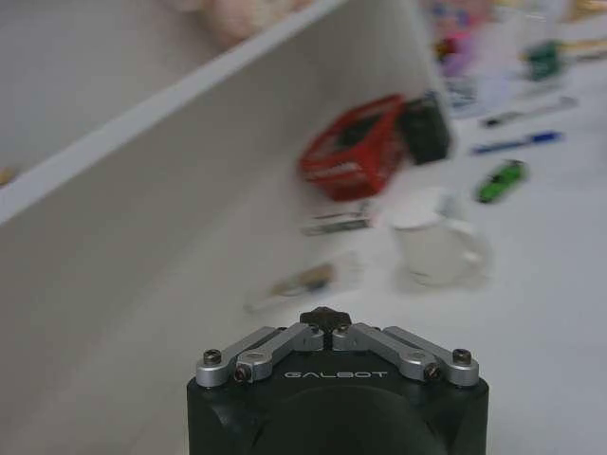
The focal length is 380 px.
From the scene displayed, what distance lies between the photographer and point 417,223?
0.41 meters

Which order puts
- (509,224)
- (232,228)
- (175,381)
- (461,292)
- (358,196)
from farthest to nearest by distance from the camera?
(358,196) > (232,228) > (175,381) > (509,224) > (461,292)

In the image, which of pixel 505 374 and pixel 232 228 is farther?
pixel 232 228

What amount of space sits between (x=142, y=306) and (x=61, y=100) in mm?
292

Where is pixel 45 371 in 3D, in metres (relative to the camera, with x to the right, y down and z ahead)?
(-0.313, 0.167, 0.446)

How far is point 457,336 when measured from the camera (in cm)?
39.2

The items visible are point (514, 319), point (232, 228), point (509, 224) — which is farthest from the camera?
point (232, 228)

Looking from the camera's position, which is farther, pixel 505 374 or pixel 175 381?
pixel 175 381

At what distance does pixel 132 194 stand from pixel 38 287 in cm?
16.2

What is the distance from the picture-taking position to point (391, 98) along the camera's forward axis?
0.79m

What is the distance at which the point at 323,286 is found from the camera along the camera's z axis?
0.57m

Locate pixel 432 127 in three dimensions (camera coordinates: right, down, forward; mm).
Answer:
(230, -190, 667)

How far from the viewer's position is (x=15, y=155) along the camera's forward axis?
1.487 feet

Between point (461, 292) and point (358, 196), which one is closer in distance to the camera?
point (461, 292)

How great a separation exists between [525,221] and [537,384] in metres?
0.22

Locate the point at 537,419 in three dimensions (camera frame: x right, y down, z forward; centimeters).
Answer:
(18.5, 14.8, 29.3)

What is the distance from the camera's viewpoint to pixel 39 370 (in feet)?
1.45

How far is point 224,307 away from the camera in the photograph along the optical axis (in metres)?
0.61

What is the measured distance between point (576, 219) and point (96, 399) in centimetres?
63.3

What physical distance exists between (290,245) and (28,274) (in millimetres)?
402

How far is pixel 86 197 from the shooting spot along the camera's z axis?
48.3 cm

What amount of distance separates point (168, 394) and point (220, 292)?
167 mm

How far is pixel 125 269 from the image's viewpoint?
51.4cm
